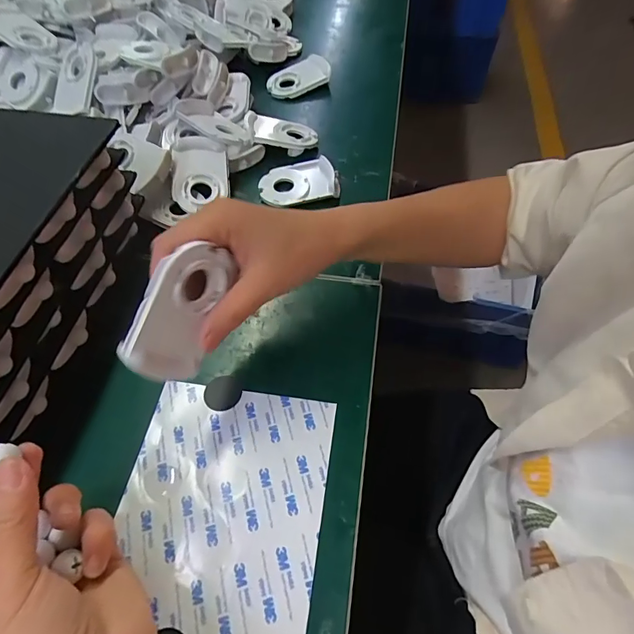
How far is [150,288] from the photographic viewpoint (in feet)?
0.766

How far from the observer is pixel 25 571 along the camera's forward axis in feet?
0.601

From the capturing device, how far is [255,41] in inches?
23.78

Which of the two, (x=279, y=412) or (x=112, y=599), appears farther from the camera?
(x=279, y=412)

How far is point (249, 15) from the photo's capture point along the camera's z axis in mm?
673

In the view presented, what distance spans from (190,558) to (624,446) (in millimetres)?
263

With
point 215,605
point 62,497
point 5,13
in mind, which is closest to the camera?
point 62,497

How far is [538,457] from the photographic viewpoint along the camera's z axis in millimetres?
269

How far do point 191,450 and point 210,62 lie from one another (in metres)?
0.450

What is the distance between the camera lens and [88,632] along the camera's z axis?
0.611 feet

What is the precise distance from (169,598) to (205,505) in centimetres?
5.5

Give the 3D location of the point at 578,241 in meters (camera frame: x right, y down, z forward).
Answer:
(0.161, -0.046, 0.261)

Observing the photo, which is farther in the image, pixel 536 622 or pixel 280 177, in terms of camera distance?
pixel 280 177

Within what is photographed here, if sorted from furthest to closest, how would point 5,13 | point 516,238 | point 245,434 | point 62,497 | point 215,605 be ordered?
point 5,13 → point 516,238 → point 245,434 → point 215,605 → point 62,497

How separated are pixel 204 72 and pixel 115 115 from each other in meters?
0.117

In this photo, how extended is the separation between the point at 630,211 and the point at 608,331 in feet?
0.224

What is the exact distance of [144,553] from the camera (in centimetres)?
27.3

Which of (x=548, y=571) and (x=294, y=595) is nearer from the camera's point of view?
(x=548, y=571)

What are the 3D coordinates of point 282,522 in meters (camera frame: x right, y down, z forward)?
(-0.023, 0.136, 0.280)

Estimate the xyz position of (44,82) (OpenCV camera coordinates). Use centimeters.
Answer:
(-32.1, -27.5, 49.9)

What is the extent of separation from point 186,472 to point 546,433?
0.241m

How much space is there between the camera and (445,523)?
0.423 meters

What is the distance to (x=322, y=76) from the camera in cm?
58.2
